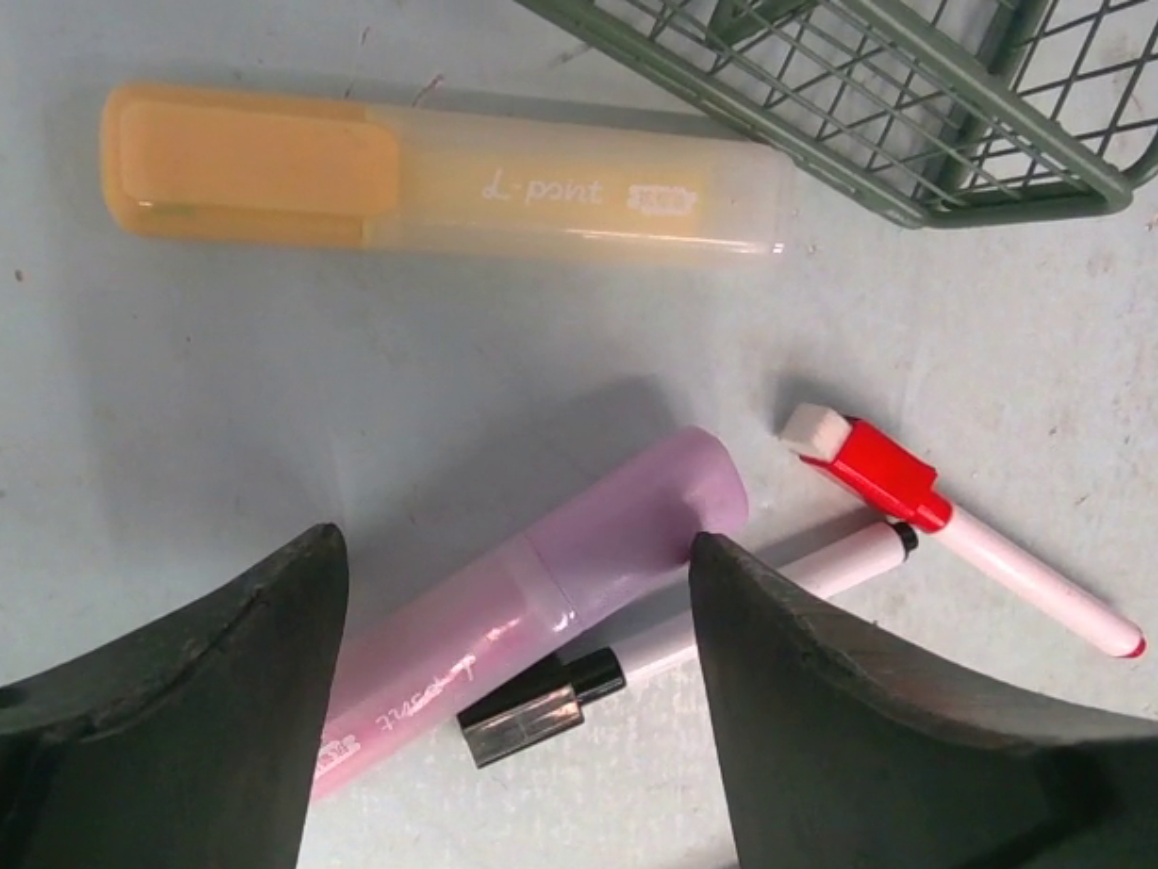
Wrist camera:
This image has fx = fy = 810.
<question>Would you say the yellow highlighter @ (234, 164) is wider than 0.4 inches? Answer yes or no.</question>
<answer>yes</answer>
<question>Give an estimate of the overall length of the yellow highlighter @ (234, 164). In inches, please. Digits only.</question>
<answer>5</answer>
<question>Depth of the purple highlighter @ (600, 555) from the viewer, in inches? Digits only.</question>
<answer>6</answer>
